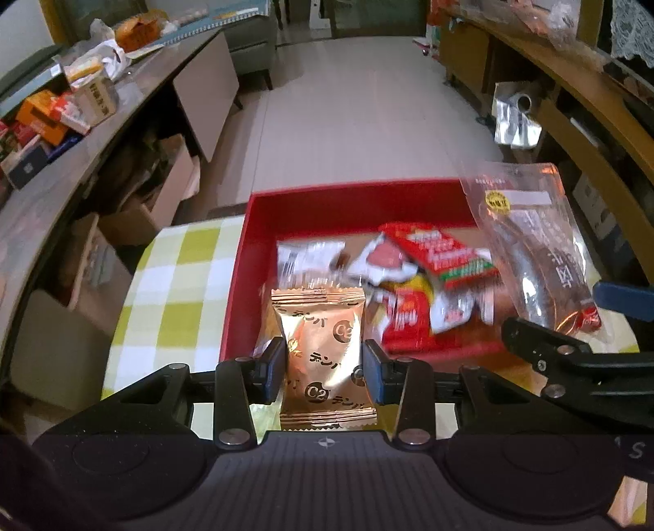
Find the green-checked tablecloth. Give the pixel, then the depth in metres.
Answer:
[175,285], 0.346 metres

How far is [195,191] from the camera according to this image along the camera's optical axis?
660 millimetres

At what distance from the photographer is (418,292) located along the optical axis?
26.5cm

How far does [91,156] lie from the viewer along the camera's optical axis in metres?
0.328

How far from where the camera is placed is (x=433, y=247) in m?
0.274

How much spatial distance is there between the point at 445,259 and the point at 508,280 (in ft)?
0.371

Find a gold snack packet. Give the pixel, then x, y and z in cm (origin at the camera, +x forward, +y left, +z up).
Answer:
[323, 360], at (14.7, 0.1, -4.2)

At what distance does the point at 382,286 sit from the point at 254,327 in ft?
0.412

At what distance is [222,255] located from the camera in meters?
0.362

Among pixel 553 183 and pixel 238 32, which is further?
pixel 238 32

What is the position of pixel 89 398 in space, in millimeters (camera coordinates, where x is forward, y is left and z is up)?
(277, 300, -156)

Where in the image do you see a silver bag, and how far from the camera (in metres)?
[515, 119], 0.638 metres

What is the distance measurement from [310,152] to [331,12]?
176.4 centimetres

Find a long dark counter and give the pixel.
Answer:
(82,163)

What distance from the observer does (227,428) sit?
63 millimetres

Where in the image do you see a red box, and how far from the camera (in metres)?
[327, 204], 0.322 metres

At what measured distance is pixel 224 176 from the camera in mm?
899

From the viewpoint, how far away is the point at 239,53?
39.92 inches

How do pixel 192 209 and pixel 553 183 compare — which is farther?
pixel 192 209

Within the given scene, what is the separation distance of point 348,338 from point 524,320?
3.44 inches

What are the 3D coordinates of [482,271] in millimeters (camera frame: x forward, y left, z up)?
(234, -131, 4)

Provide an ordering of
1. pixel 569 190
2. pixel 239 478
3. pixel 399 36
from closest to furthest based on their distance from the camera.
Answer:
1. pixel 239 478
2. pixel 569 190
3. pixel 399 36
